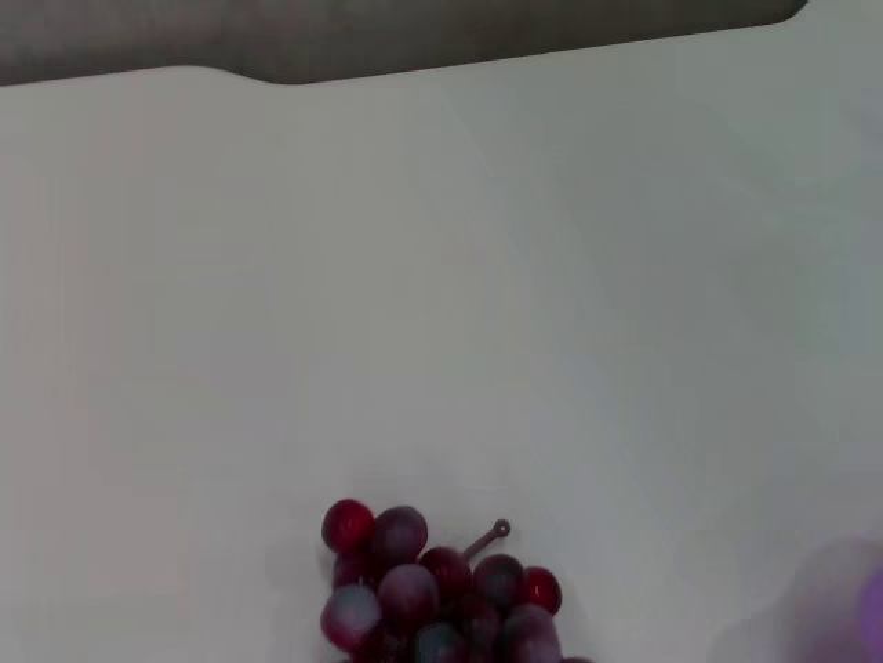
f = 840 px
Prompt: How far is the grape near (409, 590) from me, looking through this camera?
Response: Around 26.5 cm

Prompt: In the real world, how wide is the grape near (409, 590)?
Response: Around 1.8 cm

